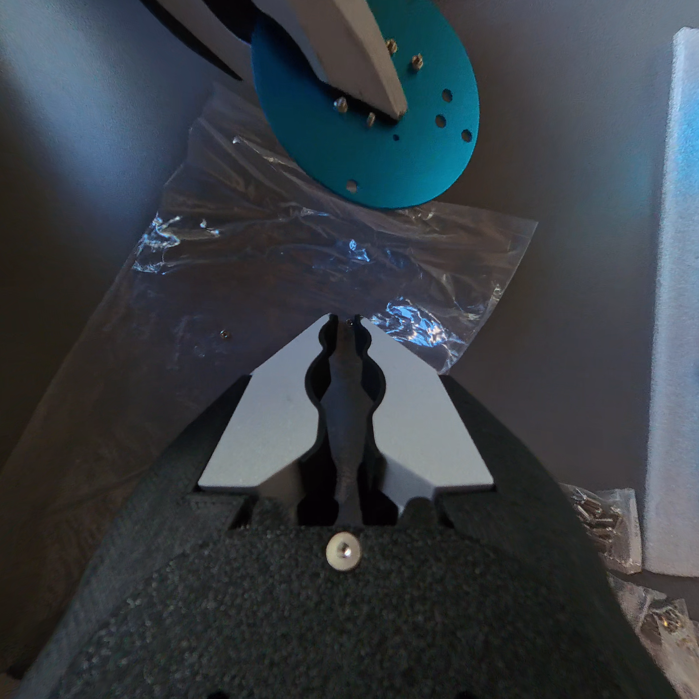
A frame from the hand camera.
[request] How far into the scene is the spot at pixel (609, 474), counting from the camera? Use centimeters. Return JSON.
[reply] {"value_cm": 15.9}
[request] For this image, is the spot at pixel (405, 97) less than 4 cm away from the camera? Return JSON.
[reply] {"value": false}
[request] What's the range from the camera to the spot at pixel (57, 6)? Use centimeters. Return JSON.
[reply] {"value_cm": 15.2}
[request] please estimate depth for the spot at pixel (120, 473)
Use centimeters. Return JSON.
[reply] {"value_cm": 14.1}
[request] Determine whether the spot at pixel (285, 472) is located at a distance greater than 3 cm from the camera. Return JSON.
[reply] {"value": true}
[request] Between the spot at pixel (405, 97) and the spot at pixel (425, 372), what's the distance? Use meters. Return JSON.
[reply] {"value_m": 0.095}
